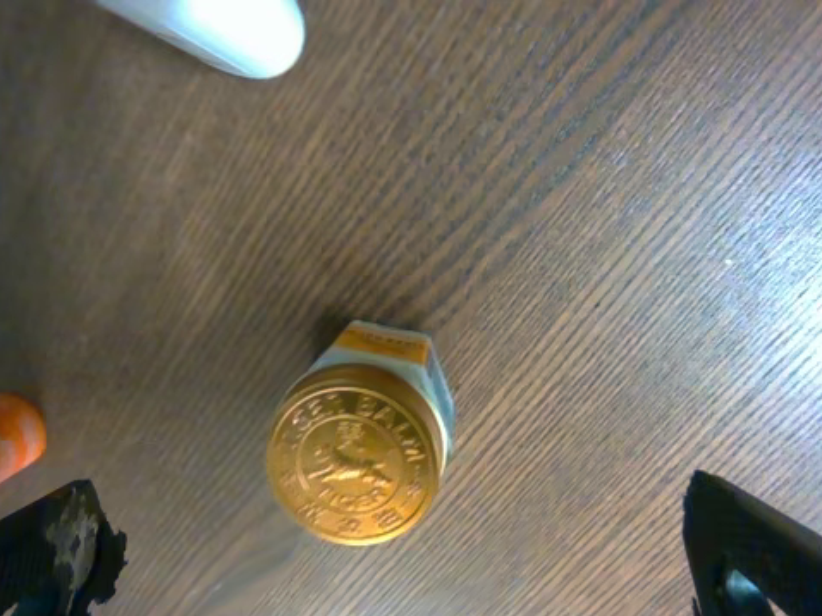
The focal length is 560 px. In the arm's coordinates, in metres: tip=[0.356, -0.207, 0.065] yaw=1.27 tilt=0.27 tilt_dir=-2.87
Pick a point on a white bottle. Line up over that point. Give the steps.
White bottle: at (241, 33)
Spot straight below the gripper: (388, 451)
Offset right in the image ≈ -0.037 m
Offset up in the image ≈ 0.089 m
Image right, in the arm's axes = (cos(yaw), sin(yaw)) = (cos(1.27), sin(1.27)) = (0.296, 0.955)
Image up, in the arm's axes = (-sin(yaw), cos(yaw)) = (-0.955, 0.296)
Move = offset right · image right + offset up · image up = -0.037 · (0.296, 0.955) + 0.089 · (-0.955, 0.296) = (-0.096, -0.009) m
New position = tip + move = (0.356, -0.207) + (-0.096, -0.009) = (0.260, -0.216) m
Length of the move = √((-0.096)² + (-0.009)²) = 0.096 m
Lined up before moving (within 0.02 m)? 0.096 ≥ 0.02, so no
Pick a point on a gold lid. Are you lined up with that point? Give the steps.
Gold lid: at (355, 455)
Spot straight below the gripper: (388, 451)
Offset right in the image ≈ -0.007 m
Offset up in the image ≈ -0.001 m
Image right, in the arm's axes = (cos(yaw), sin(yaw)) = (cos(1.27), sin(1.27)) = (0.296, 0.955)
Image up, in the arm's axes = (-sin(yaw), cos(yaw)) = (-0.955, 0.296)
Move = offset right · image right + offset up · image up = -0.007 · (0.296, 0.955) + (-0.001) · (-0.955, 0.296) = (-0.001, -0.007) m
New position = tip + move = (0.356, -0.207) + (-0.001, -0.007) = (0.355, -0.214) m
Length of the move = √((-0.001)² + (-0.007)²) = 0.007 m
Lined up (within 0.02 m)? 0.007 < 0.02, so yes
